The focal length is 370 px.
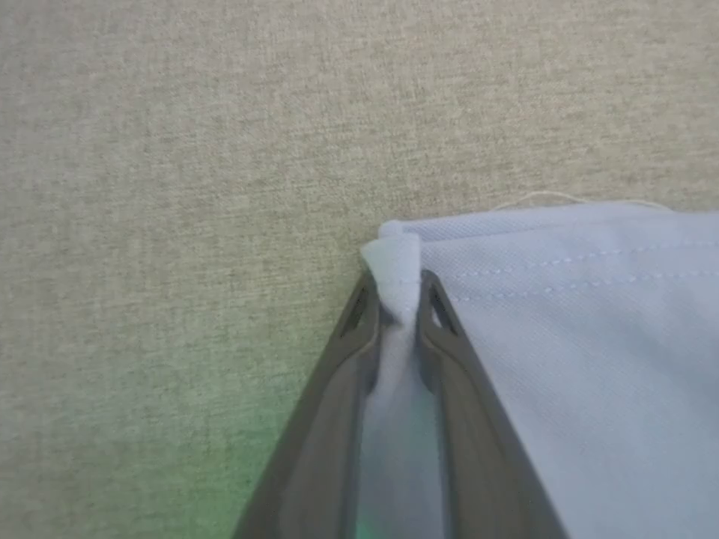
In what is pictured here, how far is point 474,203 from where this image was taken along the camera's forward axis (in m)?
0.09

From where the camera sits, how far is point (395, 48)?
4.04 inches

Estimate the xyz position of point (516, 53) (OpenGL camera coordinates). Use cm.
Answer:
(4.5, 6.2, -9.9)

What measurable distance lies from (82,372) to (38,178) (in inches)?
2.29

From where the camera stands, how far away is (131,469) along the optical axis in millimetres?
95

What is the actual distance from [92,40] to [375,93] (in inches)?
3.64

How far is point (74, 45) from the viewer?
115 millimetres

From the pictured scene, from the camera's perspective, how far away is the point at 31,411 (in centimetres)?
10.0

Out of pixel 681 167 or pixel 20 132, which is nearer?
pixel 681 167

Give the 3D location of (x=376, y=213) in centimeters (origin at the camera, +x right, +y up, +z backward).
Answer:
(0.4, 1.5, -9.6)

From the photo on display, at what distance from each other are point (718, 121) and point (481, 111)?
2.63 inches

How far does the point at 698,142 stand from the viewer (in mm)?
90

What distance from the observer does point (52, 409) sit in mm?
99

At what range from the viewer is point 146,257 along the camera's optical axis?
101 mm

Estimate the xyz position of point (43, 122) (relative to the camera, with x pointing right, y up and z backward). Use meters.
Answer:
(-0.095, 0.044, -0.111)

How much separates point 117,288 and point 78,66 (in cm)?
7.3

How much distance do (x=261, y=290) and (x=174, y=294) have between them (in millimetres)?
23

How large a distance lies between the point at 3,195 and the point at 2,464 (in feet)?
0.25

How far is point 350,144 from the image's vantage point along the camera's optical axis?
99 millimetres
